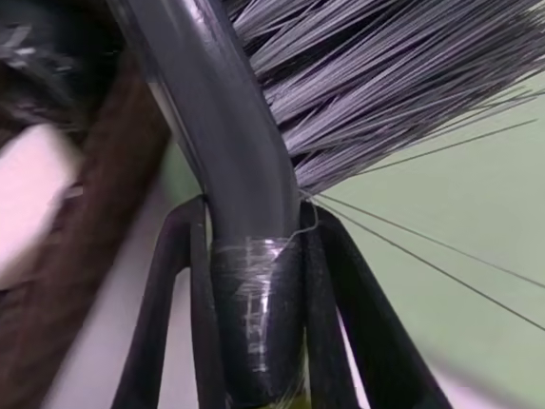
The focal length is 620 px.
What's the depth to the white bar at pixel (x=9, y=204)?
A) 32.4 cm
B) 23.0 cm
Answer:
A) 32.4 cm
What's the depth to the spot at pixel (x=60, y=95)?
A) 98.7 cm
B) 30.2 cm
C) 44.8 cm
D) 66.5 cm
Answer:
B) 30.2 cm
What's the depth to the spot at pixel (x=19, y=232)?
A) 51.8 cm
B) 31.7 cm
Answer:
B) 31.7 cm
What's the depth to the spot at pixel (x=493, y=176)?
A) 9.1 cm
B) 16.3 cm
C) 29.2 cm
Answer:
C) 29.2 cm
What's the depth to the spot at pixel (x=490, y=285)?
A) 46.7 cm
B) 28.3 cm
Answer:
B) 28.3 cm
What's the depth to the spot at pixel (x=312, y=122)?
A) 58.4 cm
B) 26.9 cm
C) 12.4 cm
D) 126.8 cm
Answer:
C) 12.4 cm
